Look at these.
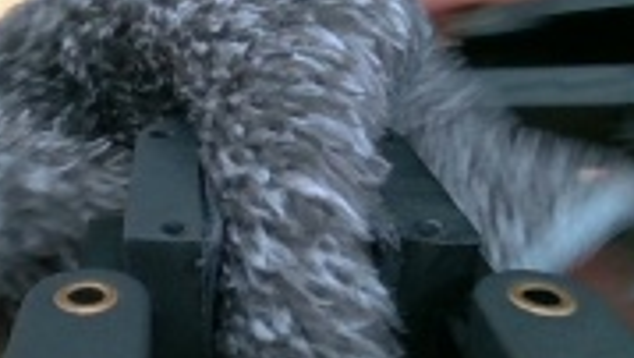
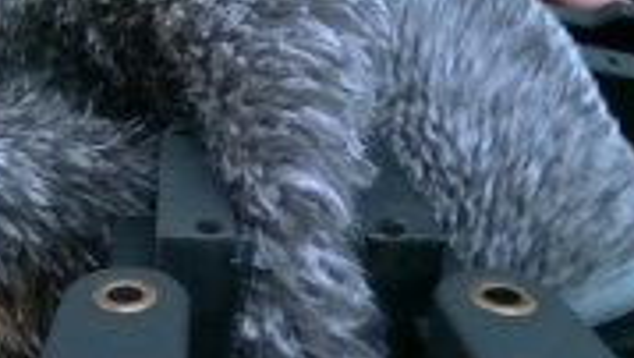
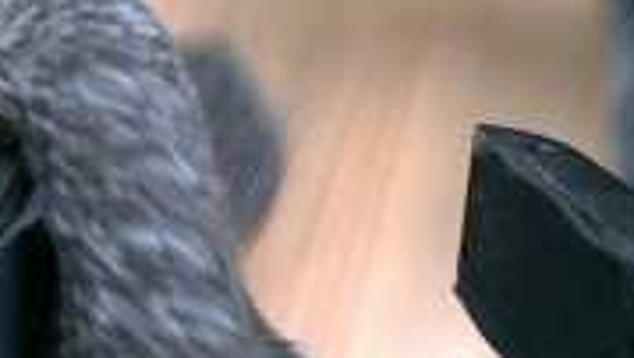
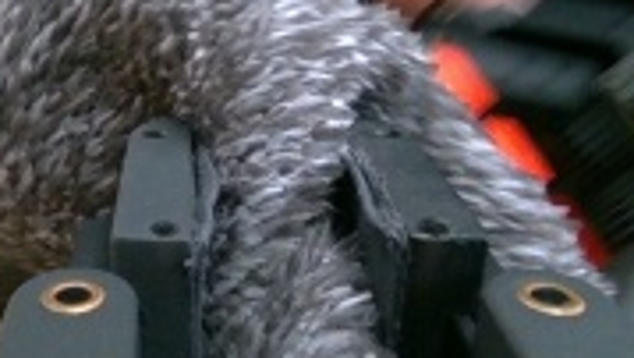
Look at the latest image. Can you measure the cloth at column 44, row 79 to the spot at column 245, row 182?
Around 0.042 m

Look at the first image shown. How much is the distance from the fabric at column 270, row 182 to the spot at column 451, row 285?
Around 0.022 m

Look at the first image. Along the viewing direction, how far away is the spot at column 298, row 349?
Around 0.077 m

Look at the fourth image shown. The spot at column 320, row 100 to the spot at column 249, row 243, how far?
Around 0.022 m

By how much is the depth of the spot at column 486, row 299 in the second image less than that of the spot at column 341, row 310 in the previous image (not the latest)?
0.146 m

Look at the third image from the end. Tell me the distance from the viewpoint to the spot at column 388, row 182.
Around 0.095 m

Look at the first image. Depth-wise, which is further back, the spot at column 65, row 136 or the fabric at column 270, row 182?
The spot at column 65, row 136

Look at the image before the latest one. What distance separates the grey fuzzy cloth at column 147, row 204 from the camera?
Around 0.078 m

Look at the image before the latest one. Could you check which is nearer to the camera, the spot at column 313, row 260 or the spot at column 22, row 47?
The spot at column 22, row 47

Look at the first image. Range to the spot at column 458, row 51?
Around 0.175 m

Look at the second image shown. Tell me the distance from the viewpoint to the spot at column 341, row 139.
Around 0.089 m

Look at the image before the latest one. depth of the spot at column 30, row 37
Around 0.085 m

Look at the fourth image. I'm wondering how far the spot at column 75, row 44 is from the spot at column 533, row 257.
Around 0.072 m

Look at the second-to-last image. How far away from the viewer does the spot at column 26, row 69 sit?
Around 0.082 m

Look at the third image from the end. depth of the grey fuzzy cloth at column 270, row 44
Around 0.094 m

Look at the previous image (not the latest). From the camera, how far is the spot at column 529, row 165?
Around 0.095 m

